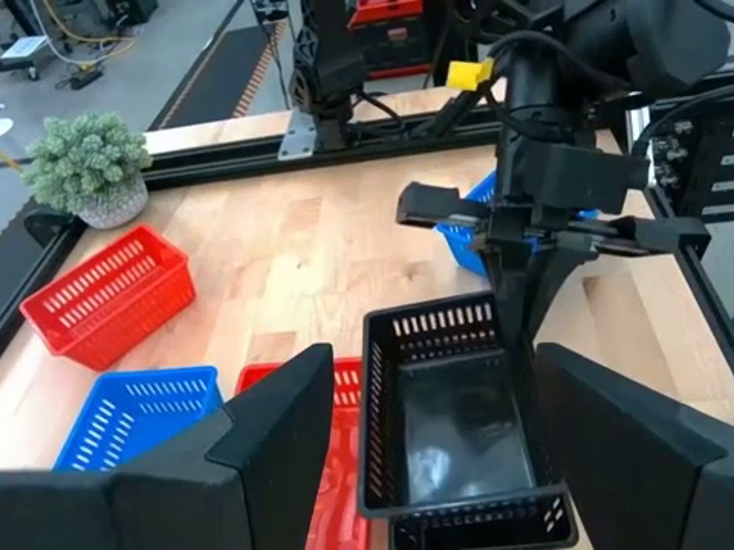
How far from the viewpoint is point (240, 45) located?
3492 mm

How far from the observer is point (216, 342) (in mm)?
512

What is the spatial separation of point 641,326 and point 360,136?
0.441 metres

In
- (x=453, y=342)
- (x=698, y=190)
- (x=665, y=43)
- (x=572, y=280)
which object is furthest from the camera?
(x=698, y=190)

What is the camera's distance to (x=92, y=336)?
1.585 ft

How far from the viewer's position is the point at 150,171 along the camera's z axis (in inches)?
29.47

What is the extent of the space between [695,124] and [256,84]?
277.7 centimetres

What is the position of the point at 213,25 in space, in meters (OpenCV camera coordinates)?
(-1.197, -1.954, 3.925)

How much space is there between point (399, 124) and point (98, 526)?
0.698 metres

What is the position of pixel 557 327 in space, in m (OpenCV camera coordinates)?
(0.171, 0.047, 0.436)

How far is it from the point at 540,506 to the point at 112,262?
511 mm

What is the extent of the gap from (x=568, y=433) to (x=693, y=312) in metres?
0.414

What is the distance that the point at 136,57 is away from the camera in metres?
3.771

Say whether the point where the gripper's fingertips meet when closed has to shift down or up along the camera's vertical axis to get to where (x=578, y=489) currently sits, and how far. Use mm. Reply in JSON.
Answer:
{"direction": "down", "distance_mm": 17}

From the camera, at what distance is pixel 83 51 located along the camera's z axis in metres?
4.071

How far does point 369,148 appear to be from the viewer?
2.214 ft

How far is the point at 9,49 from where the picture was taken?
3.932 m

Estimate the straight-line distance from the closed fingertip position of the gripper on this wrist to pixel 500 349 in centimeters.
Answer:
33.2

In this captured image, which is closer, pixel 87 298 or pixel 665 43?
pixel 665 43

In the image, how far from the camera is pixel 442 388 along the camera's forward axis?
1.353 ft

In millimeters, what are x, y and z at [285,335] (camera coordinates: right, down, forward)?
(-81, 60, 499)

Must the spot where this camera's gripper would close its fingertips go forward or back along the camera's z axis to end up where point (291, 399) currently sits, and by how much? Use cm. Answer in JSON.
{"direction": "back", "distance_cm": 3.2}

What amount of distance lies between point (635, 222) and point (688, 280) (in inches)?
7.37

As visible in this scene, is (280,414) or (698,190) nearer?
(280,414)

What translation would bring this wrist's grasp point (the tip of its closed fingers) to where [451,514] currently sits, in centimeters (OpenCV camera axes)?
(3.5, 12.3, 18.3)

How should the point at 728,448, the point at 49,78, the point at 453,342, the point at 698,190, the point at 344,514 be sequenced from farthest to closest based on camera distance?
the point at 49,78
the point at 698,190
the point at 453,342
the point at 344,514
the point at 728,448

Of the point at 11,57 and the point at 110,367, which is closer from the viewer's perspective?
the point at 110,367
